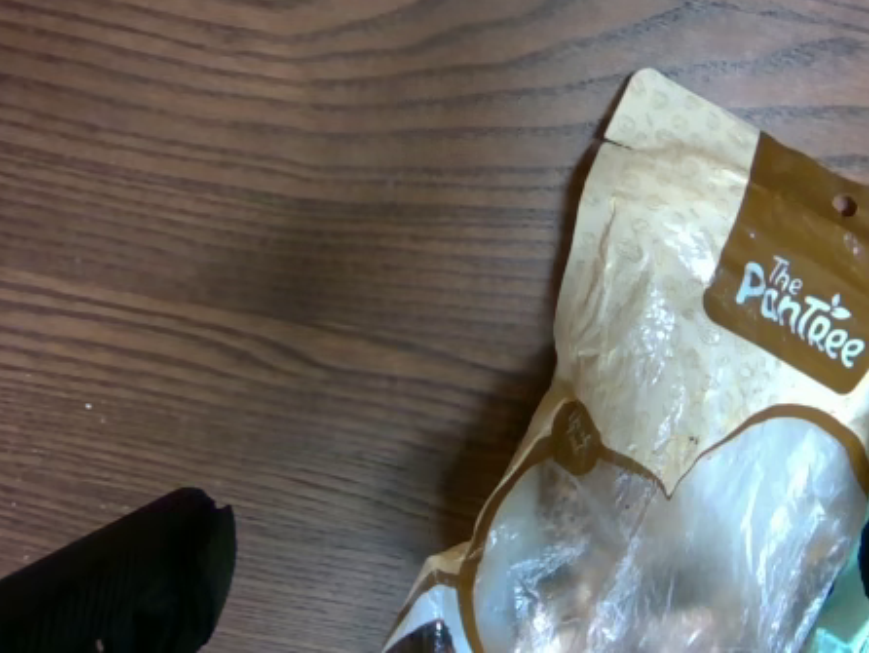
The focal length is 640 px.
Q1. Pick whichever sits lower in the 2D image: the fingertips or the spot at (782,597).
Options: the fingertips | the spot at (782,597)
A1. the spot at (782,597)

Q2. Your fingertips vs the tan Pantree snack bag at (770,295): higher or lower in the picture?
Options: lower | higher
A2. lower

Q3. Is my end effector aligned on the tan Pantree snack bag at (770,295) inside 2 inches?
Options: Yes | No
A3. No

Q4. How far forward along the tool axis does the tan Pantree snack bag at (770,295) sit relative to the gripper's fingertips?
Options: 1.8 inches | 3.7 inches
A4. 3.7 inches

